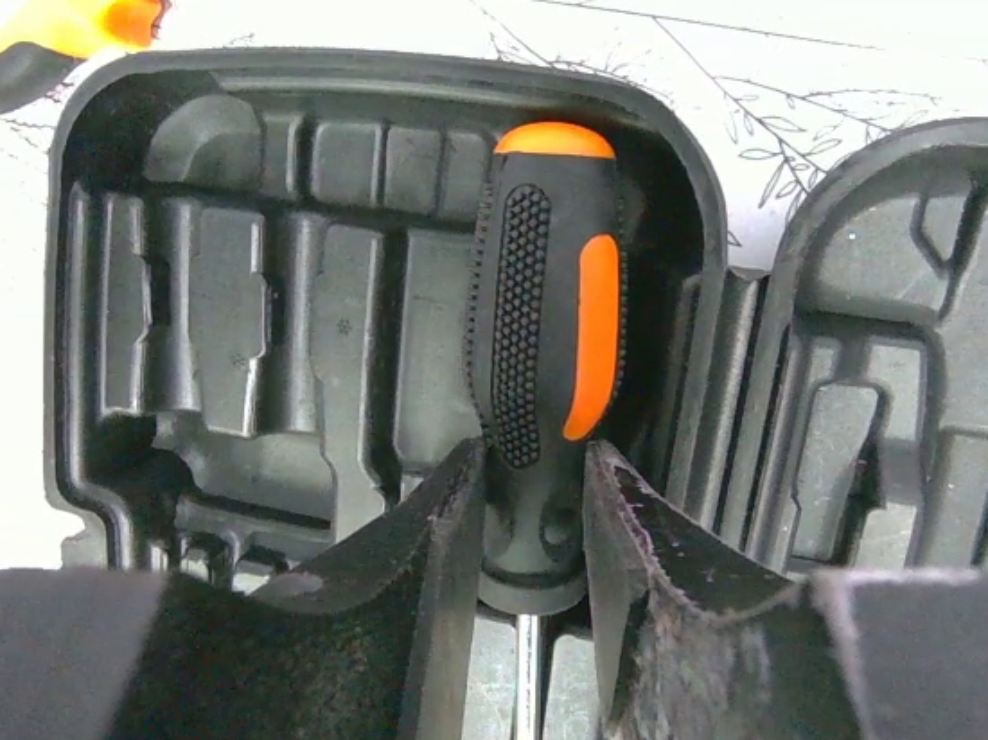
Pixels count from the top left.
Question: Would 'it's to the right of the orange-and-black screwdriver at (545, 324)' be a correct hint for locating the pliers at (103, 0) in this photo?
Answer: no

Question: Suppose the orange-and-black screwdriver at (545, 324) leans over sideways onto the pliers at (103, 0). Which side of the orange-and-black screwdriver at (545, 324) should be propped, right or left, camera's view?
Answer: left

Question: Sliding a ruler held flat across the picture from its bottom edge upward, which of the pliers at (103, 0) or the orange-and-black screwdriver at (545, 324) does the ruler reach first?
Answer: the orange-and-black screwdriver

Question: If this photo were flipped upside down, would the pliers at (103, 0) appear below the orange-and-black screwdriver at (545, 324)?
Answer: yes

